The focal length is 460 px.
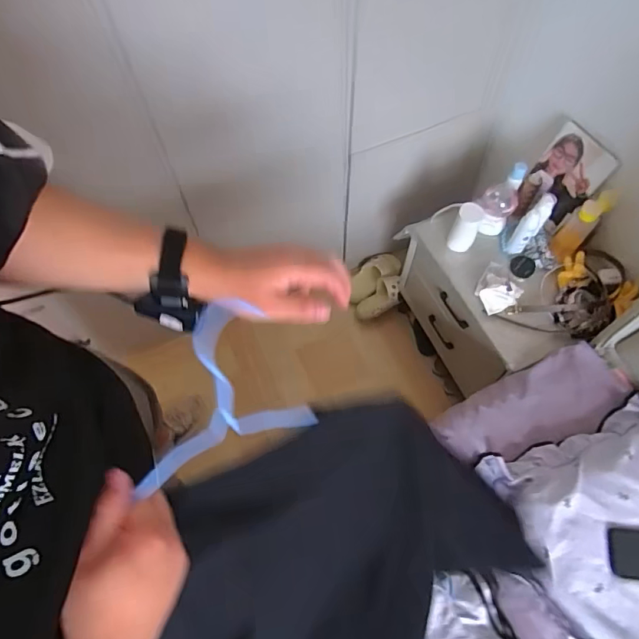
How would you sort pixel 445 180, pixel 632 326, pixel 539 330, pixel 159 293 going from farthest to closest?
pixel 445 180 → pixel 539 330 → pixel 632 326 → pixel 159 293

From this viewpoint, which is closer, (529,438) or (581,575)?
(581,575)

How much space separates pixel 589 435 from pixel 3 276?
1.036m

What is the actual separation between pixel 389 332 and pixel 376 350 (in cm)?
8.0

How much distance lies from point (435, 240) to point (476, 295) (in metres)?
0.182

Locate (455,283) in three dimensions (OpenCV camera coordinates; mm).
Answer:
(348, -91, 1163)

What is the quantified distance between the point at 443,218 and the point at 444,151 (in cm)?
24.0

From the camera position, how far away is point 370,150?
123.2cm

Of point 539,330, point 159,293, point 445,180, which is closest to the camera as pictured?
point 159,293

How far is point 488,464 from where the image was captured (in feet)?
3.076

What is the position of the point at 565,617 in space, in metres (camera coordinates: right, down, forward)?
(0.434, 0.525, 0.805)

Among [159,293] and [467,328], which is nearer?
[159,293]

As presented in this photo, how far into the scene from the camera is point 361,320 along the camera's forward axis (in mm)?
1638

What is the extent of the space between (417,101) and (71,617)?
1.201 metres

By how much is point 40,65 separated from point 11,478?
54.7 centimetres

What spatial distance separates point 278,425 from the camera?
0.410m

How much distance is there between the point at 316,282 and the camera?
45.5 centimetres

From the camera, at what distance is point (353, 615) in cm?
61.6

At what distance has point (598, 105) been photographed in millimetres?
1108

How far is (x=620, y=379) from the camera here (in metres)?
1.005

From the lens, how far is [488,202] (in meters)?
1.206

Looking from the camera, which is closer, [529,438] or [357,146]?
[529,438]

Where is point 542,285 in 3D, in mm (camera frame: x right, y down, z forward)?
(571, -89, 1171)
